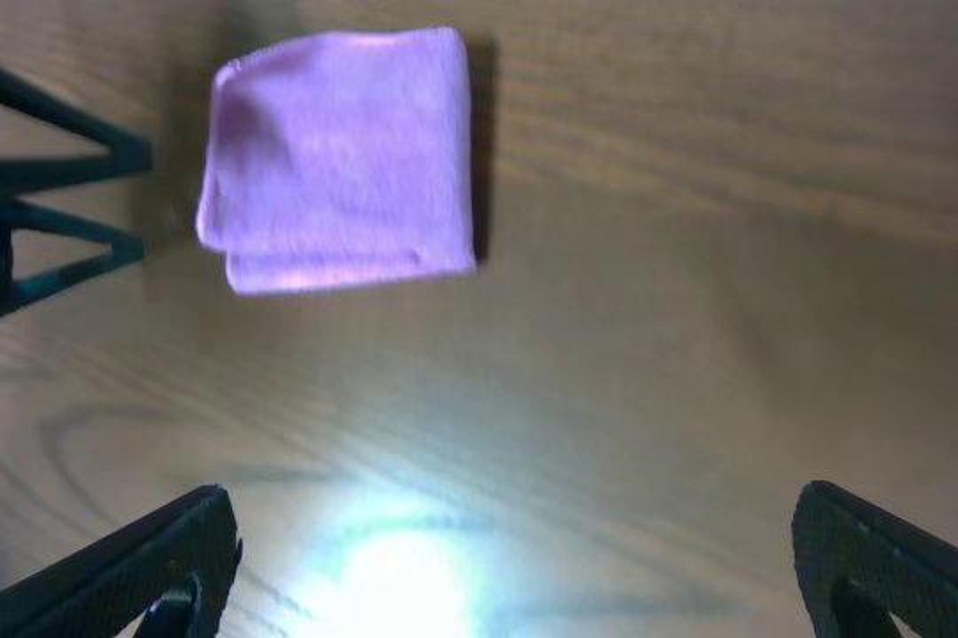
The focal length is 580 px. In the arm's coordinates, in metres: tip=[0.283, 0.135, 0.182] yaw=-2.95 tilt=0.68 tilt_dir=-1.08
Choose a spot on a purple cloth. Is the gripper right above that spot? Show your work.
Purple cloth: pixel (336, 202)
Going straight down, the gripper lands at: (598, 471)
Offset right in the image: about -0.134 m
Offset up in the image: about 0.139 m
Image right, in the arm's axes = (cos(yaw), sin(yaw)) = (cos(-2.95), sin(-2.95)) = (-0.982, -0.190)
Image up, in the arm's axes = (-sin(yaw), cos(yaw)) = (0.190, -0.982)
Move = offset right * image right + offset up * image up = -0.134 * (-0.982, -0.190) + 0.139 * (0.190, -0.982) = (0.158, -0.111) m
Target = tip + move = (0.283, 0.135) + (0.158, -0.111) = (0.441, 0.024) m
Length of the move = sqrt(0.158^2 + (-0.111)^2) = 0.193 m
Lined up (within 0.02 m)? 0.193 >= 0.02, so no
